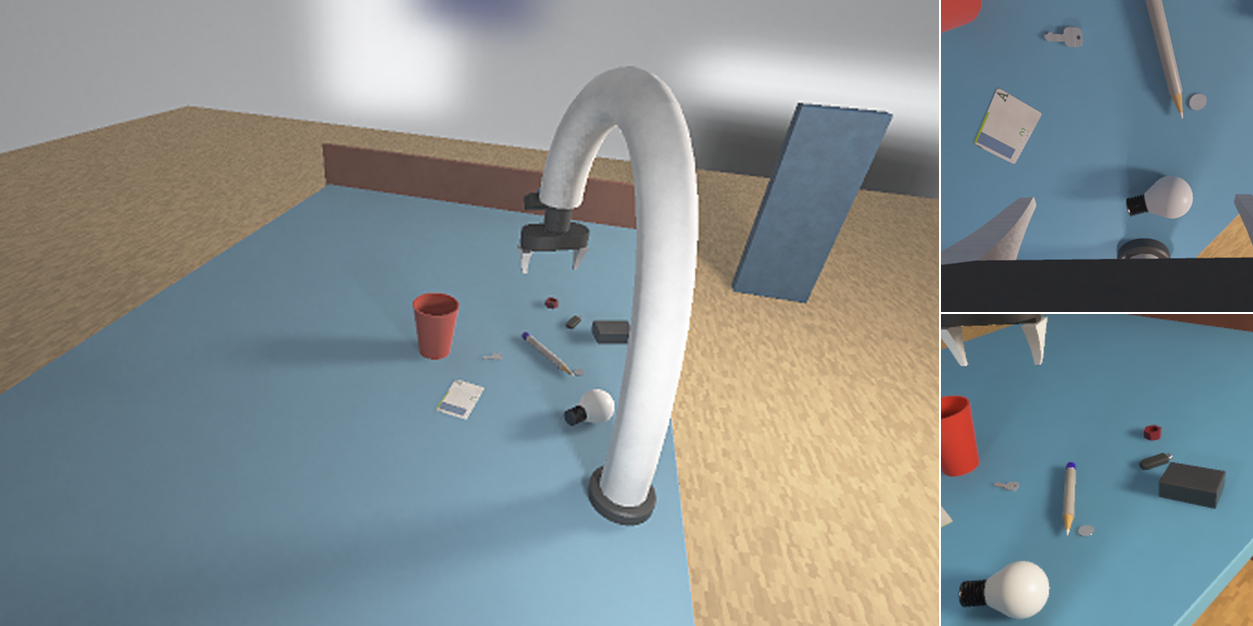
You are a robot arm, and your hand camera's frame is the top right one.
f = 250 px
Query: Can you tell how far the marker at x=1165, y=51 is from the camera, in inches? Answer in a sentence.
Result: The camera sees the marker at x=1165, y=51 at a depth of 9.5 in.
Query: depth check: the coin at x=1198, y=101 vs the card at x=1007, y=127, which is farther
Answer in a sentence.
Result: Between the coin at x=1198, y=101 and the card at x=1007, y=127, the more distant from the lens is the card.
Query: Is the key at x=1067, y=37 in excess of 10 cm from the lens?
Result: Yep
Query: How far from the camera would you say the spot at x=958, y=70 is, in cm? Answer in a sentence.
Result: The z-distance from the camera to the spot at x=958, y=70 is 29.2 cm.
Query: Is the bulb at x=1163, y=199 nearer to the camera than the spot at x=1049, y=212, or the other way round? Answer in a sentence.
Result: Comparing how far the spot at x=1049, y=212 and the bulb at x=1163, y=199 are from the camera, the nearer is the bulb at x=1163, y=199.
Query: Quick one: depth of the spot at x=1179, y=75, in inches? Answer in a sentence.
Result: From the lens, the spot at x=1179, y=75 is about 10.4 in away.
